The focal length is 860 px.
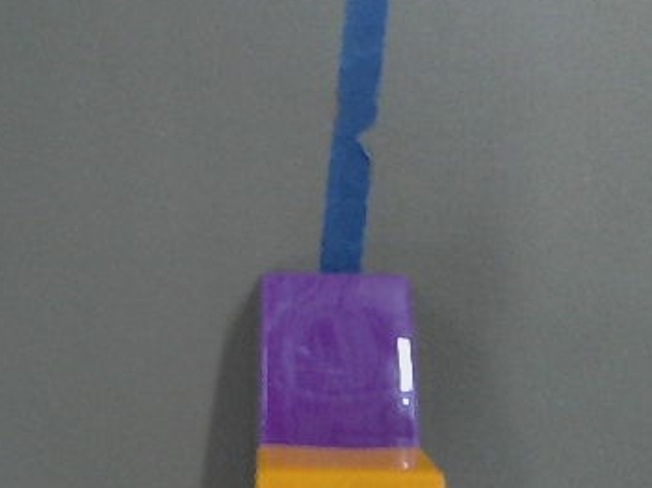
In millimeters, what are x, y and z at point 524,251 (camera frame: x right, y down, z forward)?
(46, 2, 203)

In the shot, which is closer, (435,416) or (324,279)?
(324,279)

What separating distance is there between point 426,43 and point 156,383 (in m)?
0.101

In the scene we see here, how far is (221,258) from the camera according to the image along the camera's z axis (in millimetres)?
199

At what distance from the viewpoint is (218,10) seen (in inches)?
7.83

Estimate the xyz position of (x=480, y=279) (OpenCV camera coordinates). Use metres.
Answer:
(0.036, 0.008, 0.203)

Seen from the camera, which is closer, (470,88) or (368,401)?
(368,401)

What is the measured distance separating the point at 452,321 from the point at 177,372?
2.55 inches

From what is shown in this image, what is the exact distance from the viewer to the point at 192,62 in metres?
0.199

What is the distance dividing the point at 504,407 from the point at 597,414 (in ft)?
0.070

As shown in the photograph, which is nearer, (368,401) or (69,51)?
(368,401)

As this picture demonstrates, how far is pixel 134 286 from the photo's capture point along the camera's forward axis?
0.197 m

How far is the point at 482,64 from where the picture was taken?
20.3 centimetres

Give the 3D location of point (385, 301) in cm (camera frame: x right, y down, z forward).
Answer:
(1.2, 1.2, 17.8)

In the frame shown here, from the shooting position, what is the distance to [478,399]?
20.2 centimetres

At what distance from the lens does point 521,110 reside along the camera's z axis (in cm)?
20.4

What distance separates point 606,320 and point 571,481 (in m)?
0.038

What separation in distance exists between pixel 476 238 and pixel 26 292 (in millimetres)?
105

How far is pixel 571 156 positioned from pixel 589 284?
0.030m

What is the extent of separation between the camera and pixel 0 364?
0.641 ft

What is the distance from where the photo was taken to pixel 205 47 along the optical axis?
0.199 metres
